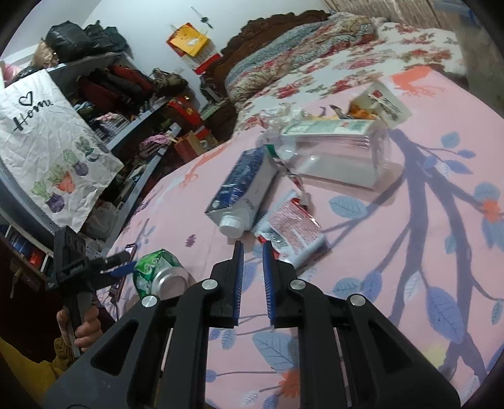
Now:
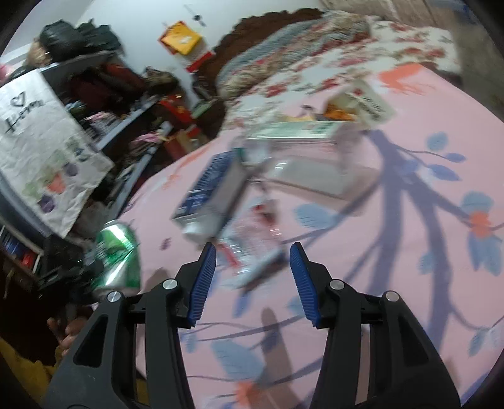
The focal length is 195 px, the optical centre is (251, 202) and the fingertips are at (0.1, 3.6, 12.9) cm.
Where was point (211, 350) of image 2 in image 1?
[252, 343]
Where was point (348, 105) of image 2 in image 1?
[370, 106]
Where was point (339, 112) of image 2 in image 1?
[364, 112]
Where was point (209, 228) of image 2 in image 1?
[243, 221]
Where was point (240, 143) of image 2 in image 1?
[265, 141]
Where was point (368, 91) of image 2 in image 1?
[386, 92]
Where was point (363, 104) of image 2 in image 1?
[382, 105]
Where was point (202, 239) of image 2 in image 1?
[237, 232]
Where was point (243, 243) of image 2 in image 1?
[281, 235]
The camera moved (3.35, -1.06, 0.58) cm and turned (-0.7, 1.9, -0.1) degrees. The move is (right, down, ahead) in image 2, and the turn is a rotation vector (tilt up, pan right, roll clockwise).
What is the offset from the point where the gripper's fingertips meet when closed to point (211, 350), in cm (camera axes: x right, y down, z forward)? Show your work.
Same point in image 1: (252, 343)
Lens distortion: too large to triangulate
Estimated depth ≈ 14.1 cm
Right of the camera ≈ -3.8 cm
Down from the camera ≈ 14.1 cm
Offset = (right, down, depth) − fingertips = (-3.8, 14.1, 14.1) − (0.1, 3.6, 12.9) = (-3.9, 10.5, 1.2) cm
Is that point where the fingertips would close? no
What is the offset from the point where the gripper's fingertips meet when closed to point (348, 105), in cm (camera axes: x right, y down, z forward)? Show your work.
Same point in image 1: (370, 106)
Lens distortion: too large to triangulate
Estimated depth ≈ 21.1 cm
Right of the camera ≈ 12.8 cm
Down from the camera ≈ -12.8 cm
Offset = (right, down, depth) − fingertips = (12.8, -12.8, 21.1) − (0.1, 3.6, 12.9) = (12.7, -16.4, 8.2) cm
Is that point where the fingertips would close? no
